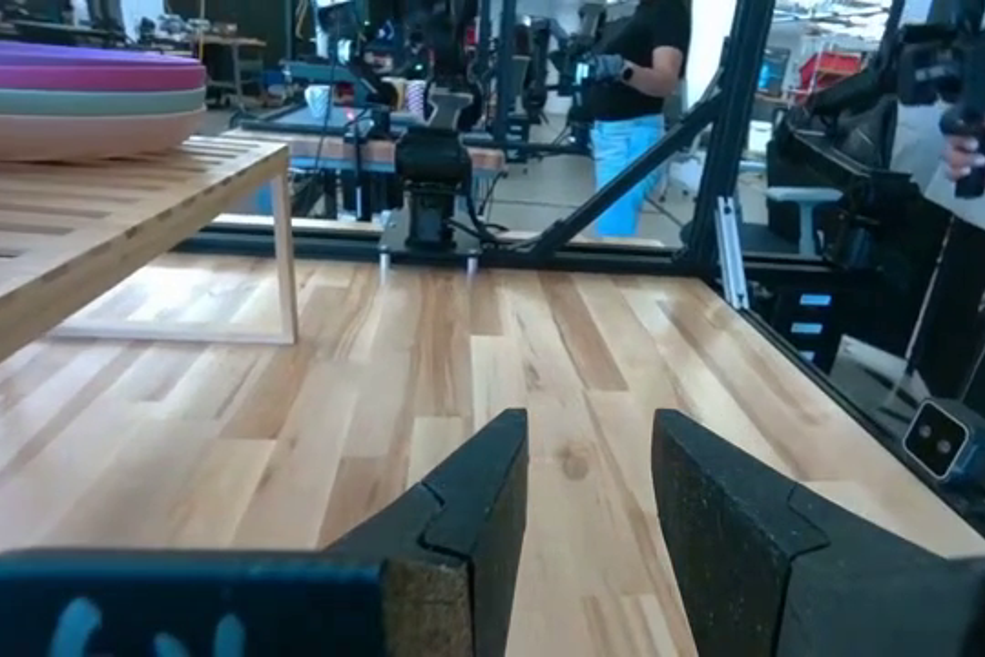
[request] Which direction, left or right, aligns the end effector with the pale peach plate at pixel (2, 137)?
[reply] Left.
[request] I want to touch the green plate at pixel (68, 103). How should I move, in my own frame?
[reply] 250 millimetres left, 64 millimetres up, 218 millimetres forward.
[request] Estimate how much forward motion is left before the fingertips draw level with the pale peach plate at pixel (2, 137).
[reply] 203 millimetres.
[request] In image space from the wrist cam, does the gripper go up or down toward the pale peach plate at pixel (2, 137)?
[reply] Up.
